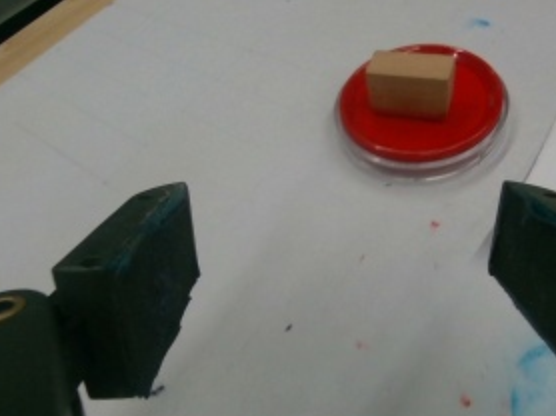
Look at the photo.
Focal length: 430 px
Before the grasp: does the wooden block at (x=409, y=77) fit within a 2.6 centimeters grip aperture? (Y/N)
N
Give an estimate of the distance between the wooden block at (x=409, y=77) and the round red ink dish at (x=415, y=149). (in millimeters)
30 millimeters
